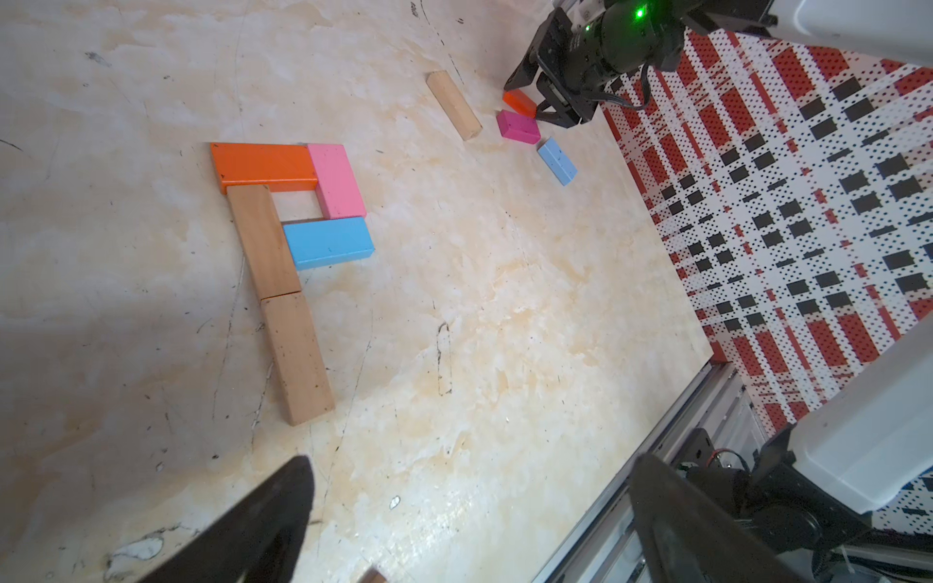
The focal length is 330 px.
[INFO] L/R of the light blue block at (322, 241) w.r.t. gripper: Left.
[INFO] TCP approach offset of the light blue block at (322, 241): 6.4 in.
[INFO] EE vertical move in image to aim at the magenta block at (516, 126): Up.
